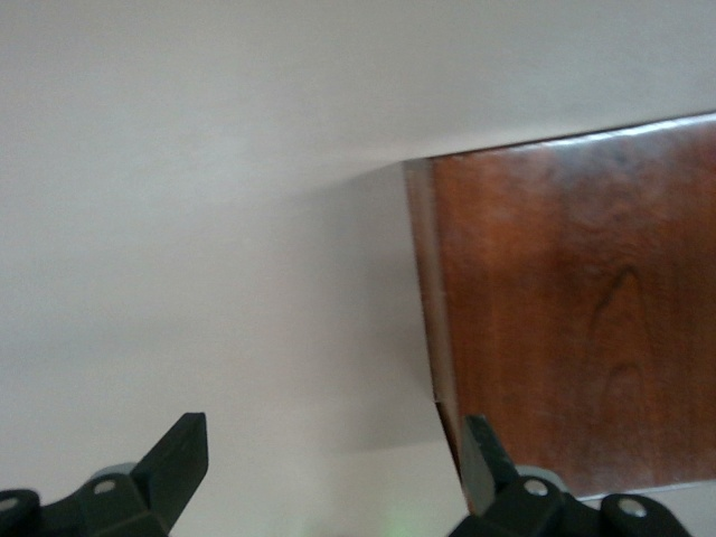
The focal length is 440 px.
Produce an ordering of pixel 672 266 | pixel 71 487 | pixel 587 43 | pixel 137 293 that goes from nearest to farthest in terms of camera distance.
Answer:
pixel 672 266, pixel 587 43, pixel 137 293, pixel 71 487

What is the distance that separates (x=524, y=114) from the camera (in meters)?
0.535

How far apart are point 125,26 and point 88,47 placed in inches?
2.08

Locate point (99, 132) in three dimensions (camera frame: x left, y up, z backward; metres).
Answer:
(0.331, 0.177, -0.542)

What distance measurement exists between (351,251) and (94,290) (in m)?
0.358

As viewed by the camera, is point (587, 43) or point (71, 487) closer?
point (587, 43)

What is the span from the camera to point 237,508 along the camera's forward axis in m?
0.672

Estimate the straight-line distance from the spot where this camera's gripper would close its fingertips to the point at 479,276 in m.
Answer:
0.238

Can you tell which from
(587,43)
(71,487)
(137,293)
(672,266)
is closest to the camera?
(672,266)

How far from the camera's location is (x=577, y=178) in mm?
347

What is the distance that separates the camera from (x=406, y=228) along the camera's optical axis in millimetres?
569

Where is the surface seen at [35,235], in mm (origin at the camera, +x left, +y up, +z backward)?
(435, 50, -572)

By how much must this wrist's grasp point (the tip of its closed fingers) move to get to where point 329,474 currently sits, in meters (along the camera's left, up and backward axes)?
(0.039, -0.245, -0.493)

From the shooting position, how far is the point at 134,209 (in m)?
0.564

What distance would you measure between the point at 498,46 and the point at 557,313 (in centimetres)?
33.9

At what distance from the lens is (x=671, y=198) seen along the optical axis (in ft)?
1.147

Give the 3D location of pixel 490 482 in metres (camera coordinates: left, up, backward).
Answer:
(-0.035, -0.057, -0.116)

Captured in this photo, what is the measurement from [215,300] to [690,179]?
0.539 metres

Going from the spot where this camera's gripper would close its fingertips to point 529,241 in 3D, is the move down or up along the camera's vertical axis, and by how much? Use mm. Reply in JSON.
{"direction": "up", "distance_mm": 89}

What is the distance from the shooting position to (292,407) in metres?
0.631

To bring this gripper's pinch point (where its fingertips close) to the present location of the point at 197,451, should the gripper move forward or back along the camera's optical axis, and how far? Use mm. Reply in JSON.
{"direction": "back", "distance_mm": 21}

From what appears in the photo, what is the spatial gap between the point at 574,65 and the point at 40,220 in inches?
27.87

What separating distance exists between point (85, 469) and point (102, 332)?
0.229 m

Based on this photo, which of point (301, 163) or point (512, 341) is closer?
point (512, 341)

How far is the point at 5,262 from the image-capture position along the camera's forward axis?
58.1cm

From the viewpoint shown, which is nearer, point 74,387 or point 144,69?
point 144,69

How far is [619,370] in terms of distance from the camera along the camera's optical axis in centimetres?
38.6
